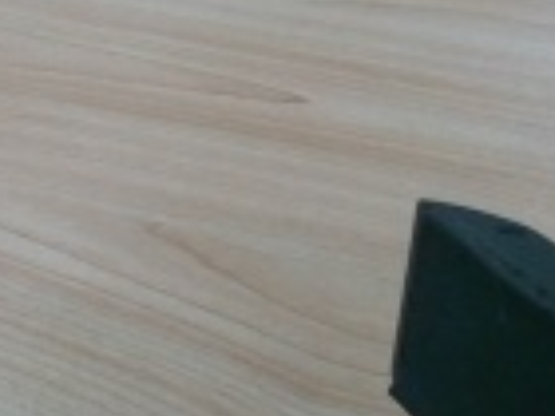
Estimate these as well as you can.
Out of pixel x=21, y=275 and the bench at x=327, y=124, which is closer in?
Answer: pixel x=21, y=275
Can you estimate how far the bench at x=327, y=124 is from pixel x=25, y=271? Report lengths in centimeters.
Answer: 9.1
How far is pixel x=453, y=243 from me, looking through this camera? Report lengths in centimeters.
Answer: 9.8
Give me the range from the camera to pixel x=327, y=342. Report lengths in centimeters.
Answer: 19.0
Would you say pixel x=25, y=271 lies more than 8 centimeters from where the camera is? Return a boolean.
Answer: True
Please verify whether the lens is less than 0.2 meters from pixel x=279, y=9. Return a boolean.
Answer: False
